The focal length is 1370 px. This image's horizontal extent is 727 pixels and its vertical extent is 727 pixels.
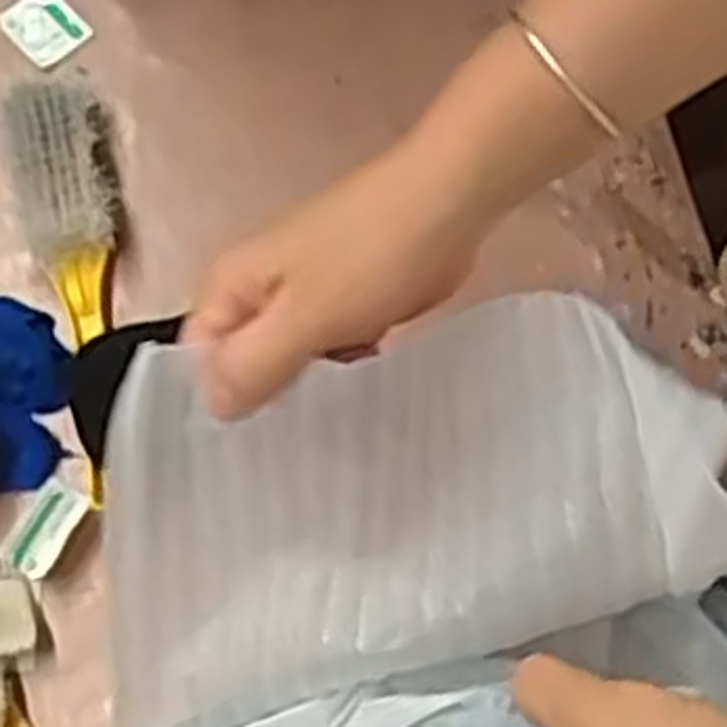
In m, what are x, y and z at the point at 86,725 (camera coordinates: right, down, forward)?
(-0.126, 0.166, 0.645)

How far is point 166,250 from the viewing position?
718 mm

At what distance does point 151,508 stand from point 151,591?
3.8 centimetres

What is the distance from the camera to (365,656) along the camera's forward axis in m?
0.510

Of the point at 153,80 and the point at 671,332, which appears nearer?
the point at 671,332

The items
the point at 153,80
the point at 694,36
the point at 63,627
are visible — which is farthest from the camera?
the point at 153,80

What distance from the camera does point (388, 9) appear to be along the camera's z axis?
74.0cm

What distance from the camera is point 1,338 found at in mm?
681

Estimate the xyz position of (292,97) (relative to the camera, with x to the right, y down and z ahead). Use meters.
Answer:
(-0.038, -0.142, 0.734)

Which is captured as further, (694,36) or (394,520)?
(394,520)

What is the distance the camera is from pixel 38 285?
0.707 m

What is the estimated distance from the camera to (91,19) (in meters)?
0.754

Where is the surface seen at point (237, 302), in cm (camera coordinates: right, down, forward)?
(-4.2, -2.1, 46.8)

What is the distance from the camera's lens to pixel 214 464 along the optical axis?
0.496 metres

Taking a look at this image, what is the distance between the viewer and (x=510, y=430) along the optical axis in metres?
0.488

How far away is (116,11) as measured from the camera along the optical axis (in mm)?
755

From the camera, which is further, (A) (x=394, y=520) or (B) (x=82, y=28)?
(B) (x=82, y=28)

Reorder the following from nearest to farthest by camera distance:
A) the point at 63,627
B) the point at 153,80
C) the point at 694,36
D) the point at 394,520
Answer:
the point at 694,36 < the point at 394,520 < the point at 63,627 < the point at 153,80

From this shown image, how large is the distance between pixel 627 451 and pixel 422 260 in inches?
4.07

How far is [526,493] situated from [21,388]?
296 mm

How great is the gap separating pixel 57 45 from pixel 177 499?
1.130 ft

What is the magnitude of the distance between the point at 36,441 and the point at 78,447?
0.022 meters

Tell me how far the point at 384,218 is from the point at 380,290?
2.4 centimetres
